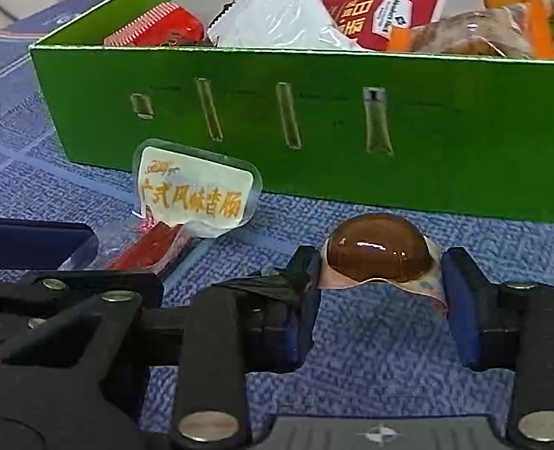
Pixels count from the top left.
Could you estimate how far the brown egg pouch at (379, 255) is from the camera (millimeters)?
136 mm.

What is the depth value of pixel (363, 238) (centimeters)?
13.8 cm.

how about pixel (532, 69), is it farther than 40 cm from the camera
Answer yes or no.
No.

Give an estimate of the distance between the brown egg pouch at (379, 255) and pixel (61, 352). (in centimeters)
7.8 cm.

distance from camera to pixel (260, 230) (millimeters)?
239 mm.

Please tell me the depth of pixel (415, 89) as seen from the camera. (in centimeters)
19.1 cm.

